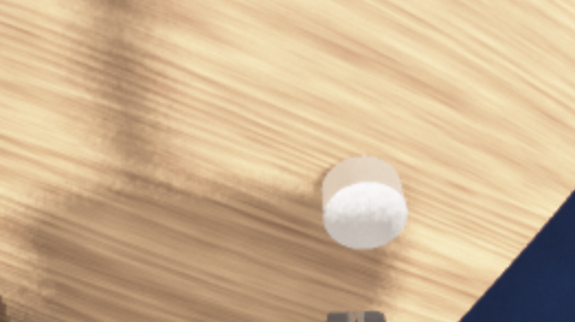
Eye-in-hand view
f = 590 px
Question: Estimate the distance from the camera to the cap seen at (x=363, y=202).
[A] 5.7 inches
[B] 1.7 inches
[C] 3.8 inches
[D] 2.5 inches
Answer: [A] 5.7 inches

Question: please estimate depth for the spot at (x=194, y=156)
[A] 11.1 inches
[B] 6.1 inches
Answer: [B] 6.1 inches

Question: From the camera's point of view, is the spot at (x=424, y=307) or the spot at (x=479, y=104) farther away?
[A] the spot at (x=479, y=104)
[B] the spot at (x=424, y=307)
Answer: [B] the spot at (x=424, y=307)

